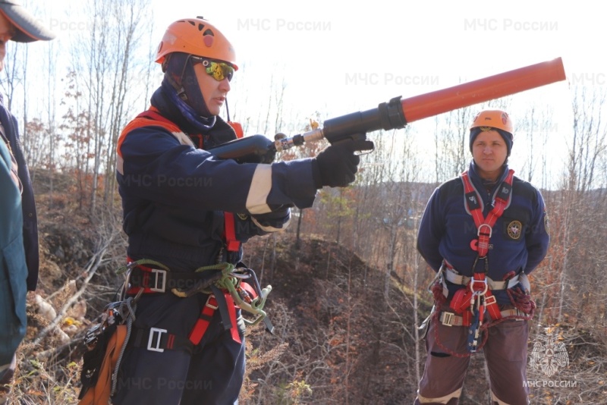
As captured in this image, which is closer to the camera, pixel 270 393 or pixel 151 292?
pixel 151 292

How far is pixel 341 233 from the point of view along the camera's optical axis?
28.4m

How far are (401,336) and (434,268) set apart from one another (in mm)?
16704

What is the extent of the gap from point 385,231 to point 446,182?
25287mm

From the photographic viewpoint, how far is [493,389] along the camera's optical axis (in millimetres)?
4125

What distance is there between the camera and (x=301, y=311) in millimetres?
20625

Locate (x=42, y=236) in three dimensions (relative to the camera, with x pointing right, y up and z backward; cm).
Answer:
(-881, -114, -1728)

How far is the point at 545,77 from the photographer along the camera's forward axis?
8.26ft

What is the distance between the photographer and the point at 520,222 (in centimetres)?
421

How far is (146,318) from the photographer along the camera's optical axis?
2576 mm

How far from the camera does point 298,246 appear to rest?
80.7ft

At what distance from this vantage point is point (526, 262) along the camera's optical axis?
4.51m

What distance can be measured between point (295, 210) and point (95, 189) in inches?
392

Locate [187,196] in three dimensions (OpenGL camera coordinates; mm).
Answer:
(-520, 25, -2281)

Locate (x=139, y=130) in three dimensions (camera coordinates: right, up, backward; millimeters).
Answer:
(-789, 349, -2467)

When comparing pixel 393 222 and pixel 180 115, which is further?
pixel 393 222

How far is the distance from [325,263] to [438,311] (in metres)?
20.0

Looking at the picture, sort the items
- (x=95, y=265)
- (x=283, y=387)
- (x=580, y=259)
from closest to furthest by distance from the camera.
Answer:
1. (x=283, y=387)
2. (x=95, y=265)
3. (x=580, y=259)

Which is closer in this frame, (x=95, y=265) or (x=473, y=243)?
(x=473, y=243)

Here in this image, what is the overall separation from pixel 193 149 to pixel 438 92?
1250 mm

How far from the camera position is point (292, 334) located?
17.3m

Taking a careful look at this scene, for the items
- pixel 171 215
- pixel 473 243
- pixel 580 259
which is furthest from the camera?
pixel 580 259

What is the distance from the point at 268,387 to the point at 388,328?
1160cm
